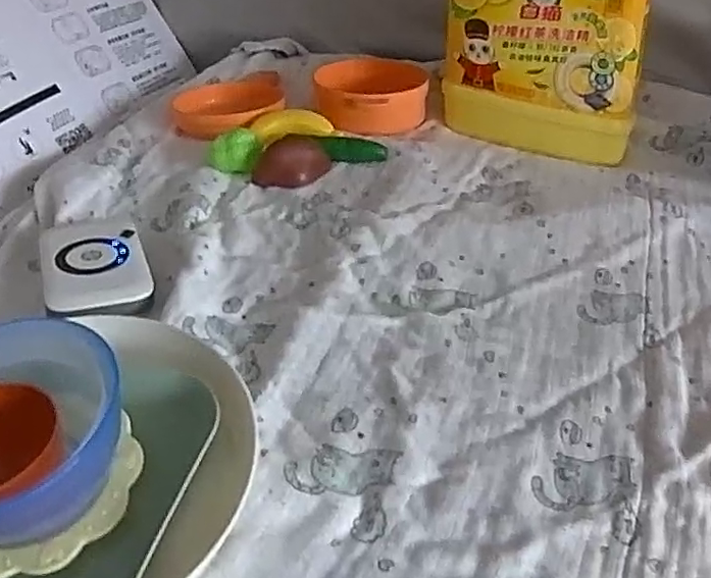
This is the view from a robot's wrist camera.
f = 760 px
> Camera distance of point (702, 532) (m)? Roughly is fine.
0.28m
> Camera distance of point (397, 180) (m)? Roughly is fine.
0.51m
> Camera distance of point (310, 130) (m)? Roughly is fine.
0.56m
> Camera distance of point (659, 382) (m)? Roughly is fine.
0.35m
> Camera distance of point (429, 537) (m)? Roughly is fine.
0.28m
> Camera distance of point (613, 3) (m)? Roughly is fine.
0.48m
> Report the depth value at point (135, 177). Answer in m. Roughly is fine.
0.54m
> How far off is point (310, 130) from point (135, 177) (m)? Roughly is fine.
0.13m
